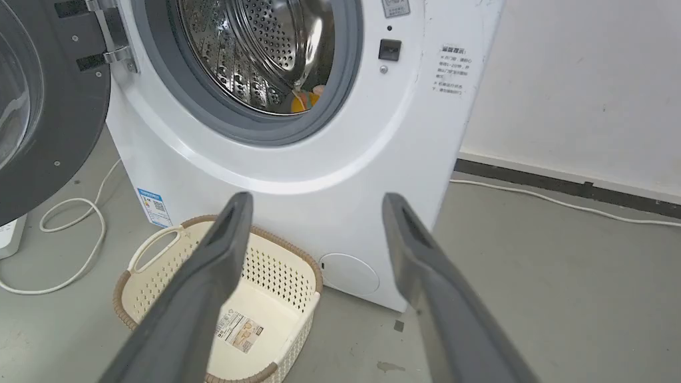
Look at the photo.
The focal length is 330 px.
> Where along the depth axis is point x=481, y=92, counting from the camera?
about 86.4 cm
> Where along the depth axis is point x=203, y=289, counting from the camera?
about 7.3 cm
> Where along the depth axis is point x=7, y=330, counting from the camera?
about 55.3 cm
